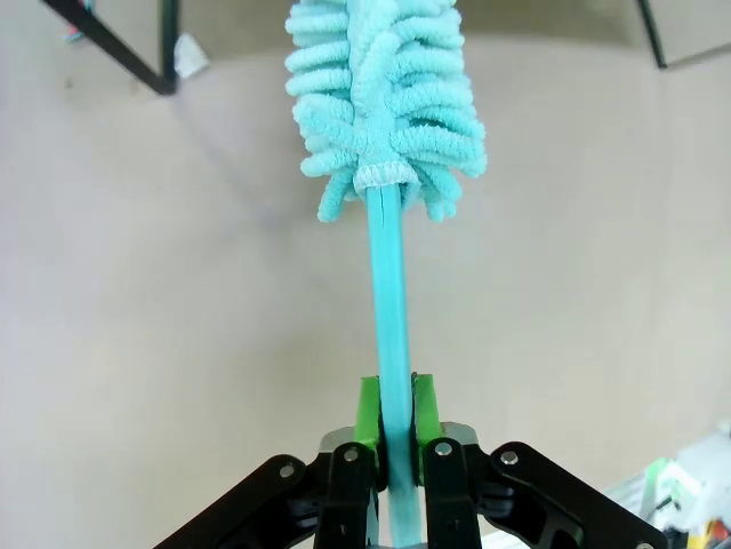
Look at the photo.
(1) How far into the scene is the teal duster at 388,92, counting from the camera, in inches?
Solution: Measured from the camera, the teal duster at 388,92 is 4.3 inches away.
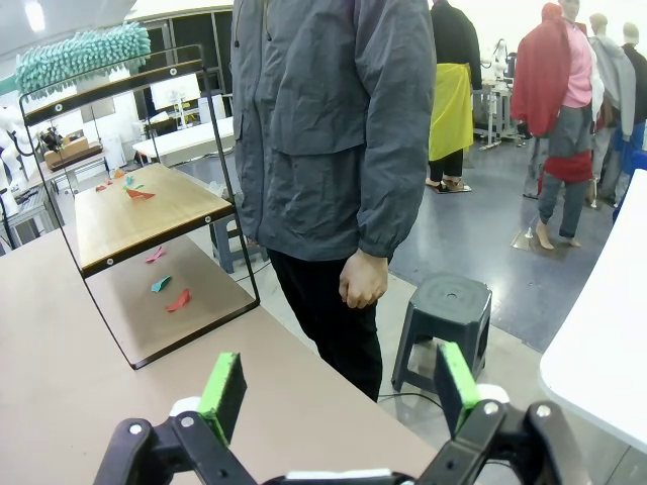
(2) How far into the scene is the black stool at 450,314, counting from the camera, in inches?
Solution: Measured from the camera, the black stool at 450,314 is 43.7 inches away.
